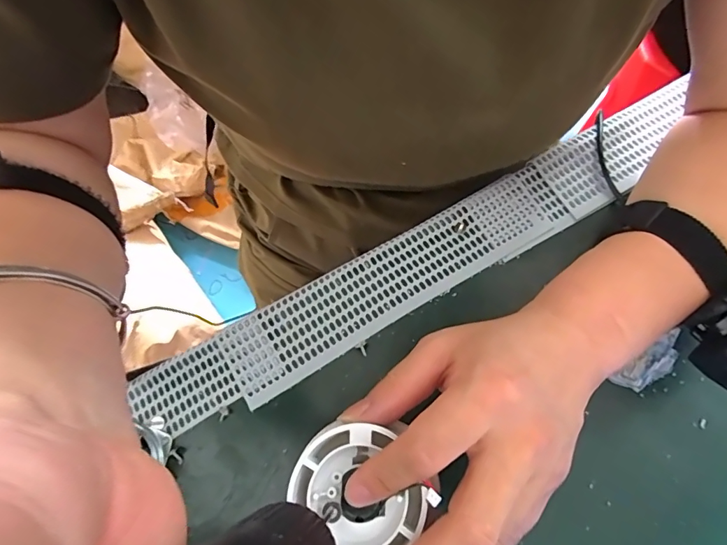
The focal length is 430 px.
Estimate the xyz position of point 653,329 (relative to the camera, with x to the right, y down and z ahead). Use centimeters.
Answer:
(14.3, 2.8, 20.1)

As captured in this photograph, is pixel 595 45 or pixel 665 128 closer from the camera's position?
pixel 595 45

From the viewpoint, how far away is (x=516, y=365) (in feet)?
0.546

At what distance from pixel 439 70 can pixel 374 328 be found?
6.07 inches

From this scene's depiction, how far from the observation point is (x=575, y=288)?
0.208 meters

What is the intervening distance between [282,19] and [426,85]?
0.222 feet

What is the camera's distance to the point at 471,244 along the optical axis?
0.943 feet

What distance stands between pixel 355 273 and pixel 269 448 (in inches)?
4.61

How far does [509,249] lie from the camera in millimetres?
282

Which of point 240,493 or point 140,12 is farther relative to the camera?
point 240,493

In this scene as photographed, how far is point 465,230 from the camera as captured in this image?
0.290 m

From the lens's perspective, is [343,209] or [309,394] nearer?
[309,394]

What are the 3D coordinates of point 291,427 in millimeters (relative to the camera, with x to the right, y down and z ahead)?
(-42, 92, 262)

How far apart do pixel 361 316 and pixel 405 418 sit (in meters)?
0.102

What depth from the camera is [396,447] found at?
6.12 inches

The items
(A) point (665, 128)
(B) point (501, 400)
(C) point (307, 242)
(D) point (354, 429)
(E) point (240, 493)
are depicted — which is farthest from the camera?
(C) point (307, 242)

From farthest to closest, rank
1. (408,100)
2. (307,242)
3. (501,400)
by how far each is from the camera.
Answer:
(307,242), (408,100), (501,400)

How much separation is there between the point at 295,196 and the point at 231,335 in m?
0.139

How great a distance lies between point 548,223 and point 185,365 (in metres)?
0.253

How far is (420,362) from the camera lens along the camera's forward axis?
19.3 centimetres

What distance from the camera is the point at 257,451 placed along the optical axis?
0.259 meters

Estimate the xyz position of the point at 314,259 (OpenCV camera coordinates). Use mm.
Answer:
(-43, -12, 405)

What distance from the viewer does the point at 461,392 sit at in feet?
0.521
